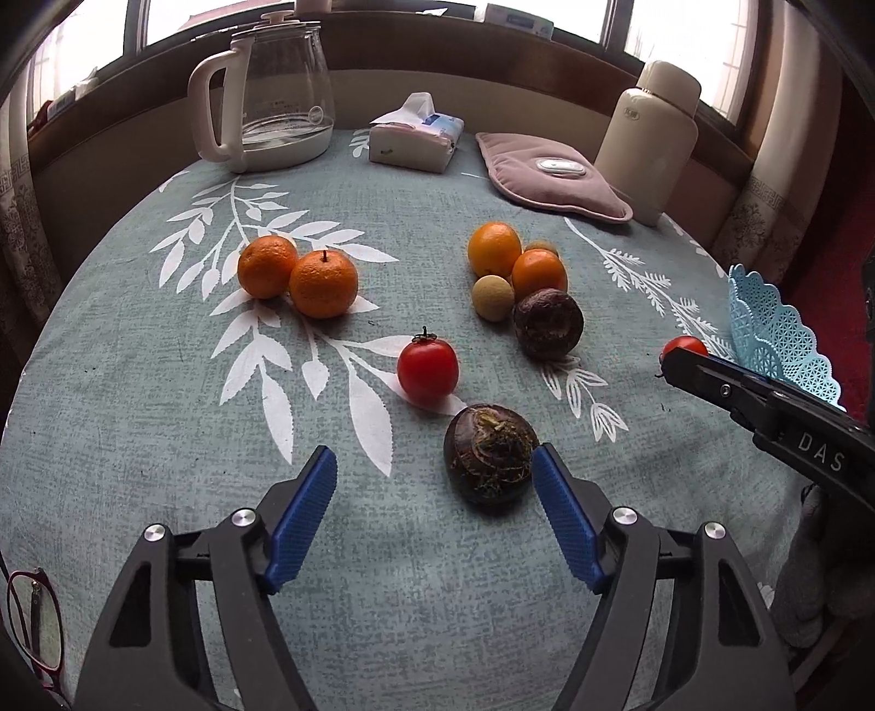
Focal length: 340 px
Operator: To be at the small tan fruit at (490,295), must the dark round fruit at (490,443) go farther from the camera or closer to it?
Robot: farther
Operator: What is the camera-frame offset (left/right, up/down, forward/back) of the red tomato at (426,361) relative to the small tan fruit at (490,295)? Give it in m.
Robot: left by 0.036, then down by 0.038, then back by 0.041
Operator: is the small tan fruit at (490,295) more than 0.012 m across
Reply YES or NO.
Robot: YES
